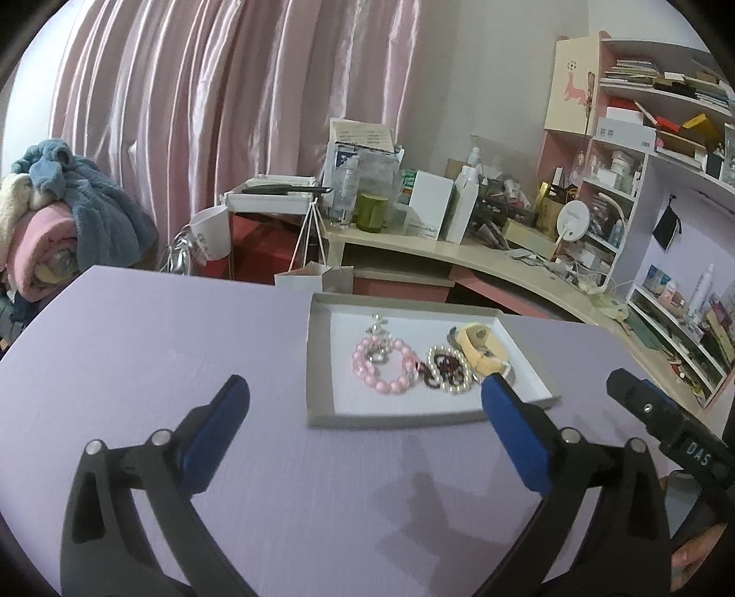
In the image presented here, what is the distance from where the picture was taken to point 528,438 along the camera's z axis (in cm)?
7.0

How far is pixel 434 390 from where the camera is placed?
0.960 feet

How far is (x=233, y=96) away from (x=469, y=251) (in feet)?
3.087

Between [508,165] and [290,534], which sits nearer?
[290,534]

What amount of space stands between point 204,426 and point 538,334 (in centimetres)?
51.2

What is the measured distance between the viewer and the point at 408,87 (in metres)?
0.750

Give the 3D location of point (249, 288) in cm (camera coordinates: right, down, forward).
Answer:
(-17.5, -1.7, 39.7)

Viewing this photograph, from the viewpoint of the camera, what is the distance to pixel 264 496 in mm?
164

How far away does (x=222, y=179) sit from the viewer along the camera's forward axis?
834mm

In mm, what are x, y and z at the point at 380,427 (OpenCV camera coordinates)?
(13, 116, 239)

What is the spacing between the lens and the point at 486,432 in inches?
9.79

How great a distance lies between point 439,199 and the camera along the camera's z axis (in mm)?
748

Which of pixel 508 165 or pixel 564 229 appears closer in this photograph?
pixel 564 229

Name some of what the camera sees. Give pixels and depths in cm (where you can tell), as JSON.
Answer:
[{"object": "curved cream desk", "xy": [460, 248], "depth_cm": 80.1}, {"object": "shallow white tray", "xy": [322, 368], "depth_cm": 29.2}, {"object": "yellow watch", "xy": [483, 352]}, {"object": "pink bead bracelet", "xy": [384, 368]}]

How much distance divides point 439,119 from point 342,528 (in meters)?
1.180

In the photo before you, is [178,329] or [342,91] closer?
[178,329]

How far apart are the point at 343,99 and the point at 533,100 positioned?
847mm

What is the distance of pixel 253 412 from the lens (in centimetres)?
22.8
